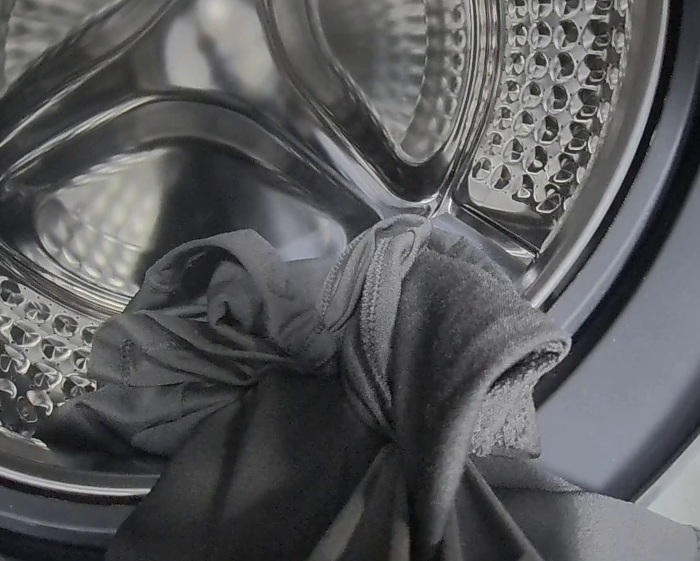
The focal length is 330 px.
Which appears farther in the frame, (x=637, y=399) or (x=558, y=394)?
(x=558, y=394)

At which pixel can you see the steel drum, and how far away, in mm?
[184,34], 190 mm

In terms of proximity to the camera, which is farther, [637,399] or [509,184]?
[509,184]

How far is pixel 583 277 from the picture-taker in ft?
0.342

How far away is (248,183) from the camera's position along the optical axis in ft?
0.936

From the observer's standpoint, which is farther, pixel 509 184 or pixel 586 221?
pixel 509 184

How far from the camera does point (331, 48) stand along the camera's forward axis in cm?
22.8

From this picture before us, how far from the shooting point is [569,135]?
20.5 cm

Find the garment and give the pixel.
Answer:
(315, 383)

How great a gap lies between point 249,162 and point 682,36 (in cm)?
28.7

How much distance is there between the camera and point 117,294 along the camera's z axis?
30.5 centimetres

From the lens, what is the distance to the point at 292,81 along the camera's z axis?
23.4cm

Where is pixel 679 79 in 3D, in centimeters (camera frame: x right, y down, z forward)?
(10.9, -7.0, 6.6)

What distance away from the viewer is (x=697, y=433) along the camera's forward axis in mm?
57

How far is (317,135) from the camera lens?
27.0 cm

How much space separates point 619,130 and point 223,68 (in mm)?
250

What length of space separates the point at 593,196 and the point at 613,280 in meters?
0.038

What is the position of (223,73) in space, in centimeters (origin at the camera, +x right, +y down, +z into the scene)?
(-9.7, -14.8, 21.5)
